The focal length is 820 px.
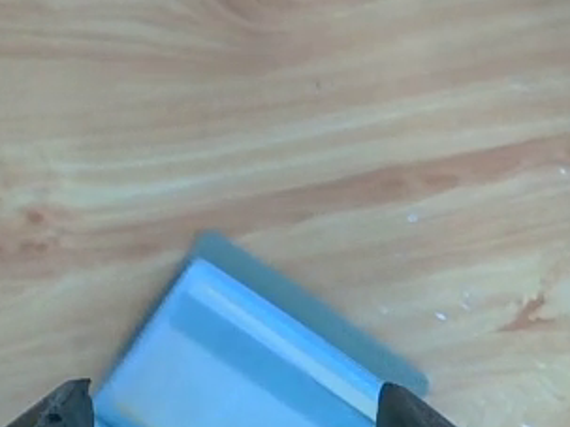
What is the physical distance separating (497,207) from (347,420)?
110 millimetres

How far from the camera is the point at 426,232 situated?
12.86 inches

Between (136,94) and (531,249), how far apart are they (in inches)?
6.63

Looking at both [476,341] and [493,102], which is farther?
[493,102]

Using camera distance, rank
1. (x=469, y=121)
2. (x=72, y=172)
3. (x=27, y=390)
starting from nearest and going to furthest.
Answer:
1. (x=27, y=390)
2. (x=72, y=172)
3. (x=469, y=121)

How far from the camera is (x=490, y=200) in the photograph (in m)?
0.34

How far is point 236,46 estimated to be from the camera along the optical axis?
333 millimetres

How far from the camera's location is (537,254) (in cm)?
33.3

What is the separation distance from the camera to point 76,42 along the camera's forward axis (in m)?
0.32

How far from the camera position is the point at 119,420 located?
27.0 centimetres

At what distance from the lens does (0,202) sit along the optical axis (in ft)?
0.98

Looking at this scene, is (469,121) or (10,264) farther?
(469,121)

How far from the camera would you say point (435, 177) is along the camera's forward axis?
0.33 meters

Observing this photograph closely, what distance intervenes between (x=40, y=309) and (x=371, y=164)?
140 mm

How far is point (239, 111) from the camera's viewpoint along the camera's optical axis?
1.068ft

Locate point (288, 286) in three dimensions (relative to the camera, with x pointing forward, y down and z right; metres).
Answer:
(0.305, 0.028, 0.001)

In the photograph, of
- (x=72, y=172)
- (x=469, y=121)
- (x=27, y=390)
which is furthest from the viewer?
(x=469, y=121)

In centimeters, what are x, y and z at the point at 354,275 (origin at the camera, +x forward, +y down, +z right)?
(31.7, 2.5, 2.6)

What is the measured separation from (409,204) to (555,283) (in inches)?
2.65

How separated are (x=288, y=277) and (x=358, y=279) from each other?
27mm

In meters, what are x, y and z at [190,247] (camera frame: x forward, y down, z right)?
(0.307, 0.013, -0.036)

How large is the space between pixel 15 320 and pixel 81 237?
0.127 ft
